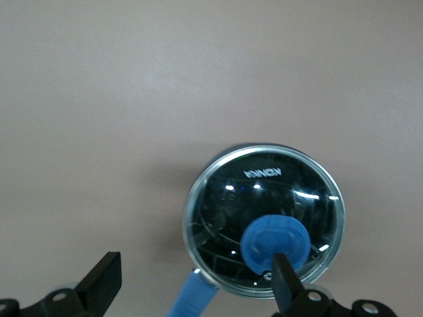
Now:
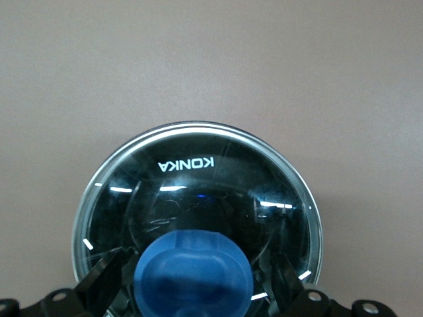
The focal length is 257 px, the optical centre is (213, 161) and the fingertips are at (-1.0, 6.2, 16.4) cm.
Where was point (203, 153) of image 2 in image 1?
[273, 166]
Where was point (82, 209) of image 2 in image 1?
[192, 198]
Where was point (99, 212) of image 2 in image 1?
[204, 202]
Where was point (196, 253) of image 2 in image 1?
[277, 228]
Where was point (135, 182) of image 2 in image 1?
[228, 183]
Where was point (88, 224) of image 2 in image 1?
[196, 209]
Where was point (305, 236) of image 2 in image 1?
[334, 217]
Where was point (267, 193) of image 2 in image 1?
[313, 192]
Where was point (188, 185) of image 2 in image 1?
[264, 186]
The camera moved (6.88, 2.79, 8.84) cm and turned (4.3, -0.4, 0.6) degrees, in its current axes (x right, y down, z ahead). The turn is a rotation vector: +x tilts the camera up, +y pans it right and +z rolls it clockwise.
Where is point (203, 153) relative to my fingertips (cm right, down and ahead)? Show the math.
Match in image 1: (273, 166)
Lens distortion: small
Corrected for the turn = (273, 166) rotated by (-4.3, 0.4, -0.6) degrees = (275, 185)
Shift in x = 275 − 203 = 72 px
Pixels from centre = 275 − 213 = 62 px
Depth = (focal length × move right − pixels from centre × move ahead) / shift = (257 × 6.88 − 62 × 8.84) / 72 = (1768.16 − 548.08) / 72 = 1220.08 / 72 = 16.9 cm
Right of the camera = (x − centre x) × depth / focal length = (203 − 213) × 16.9 / 257 = -0.7 cm
Down from the camera = (y − centre y) × depth / focal length = (153 − 161) × 16.9 / 257 = -0.5 cm
From the fingertips = (right, down, depth) − fingertips = (-0.7, -0.5, 16.9) − (-1.0, 6.2, 16.4) = (0.3, -6.7, 0.5) cm
Between the fingers? no
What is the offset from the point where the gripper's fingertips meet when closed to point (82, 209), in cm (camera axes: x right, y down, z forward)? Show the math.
Match in image 1: (192, 198)
Lens distortion: small
Corrected for the turn = (192, 198) rotated by (-4.3, 0.4, -0.6) degrees = (194, 218)
Shift in x = 194 − 82 = 112 px
Pixels from centre = 194 − 213 = -19 px
Depth = (focal length × move right − pixels from centre × move ahead) / shift = (257 × 6.88 − (-19) × 8.84) / 112 = (1768.16 − (-167.96)) / 112 = 1936.12 / 112 = 17.3 cm
Right of the camera = (x − centre x) × depth / focal length = (82 − 213) × 17.3 / 257 = -8.8 cm
Down from the camera = (y − centre y) × depth / focal length = (209 − 161) × 17.3 / 257 = 3.2 cm
From the fingertips = (right, down, depth) − fingertips = (-8.8, 3.2, 17.3) − (-1.0, 6.2, 16.4) = (-7.8, -3.0, 0.9) cm
Between the fingers? no
